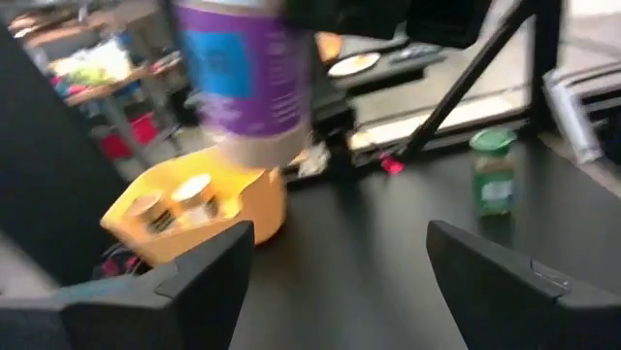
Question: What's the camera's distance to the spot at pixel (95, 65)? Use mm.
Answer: 2708 mm

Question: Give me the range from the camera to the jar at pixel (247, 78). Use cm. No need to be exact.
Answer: 12 cm

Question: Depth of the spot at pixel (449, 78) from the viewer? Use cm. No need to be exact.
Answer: 88 cm

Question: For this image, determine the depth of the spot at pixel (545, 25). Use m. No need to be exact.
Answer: 0.48 m

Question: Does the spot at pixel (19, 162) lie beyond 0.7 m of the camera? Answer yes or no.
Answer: yes

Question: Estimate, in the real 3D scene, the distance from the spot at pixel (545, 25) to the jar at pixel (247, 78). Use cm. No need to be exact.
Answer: 56 cm

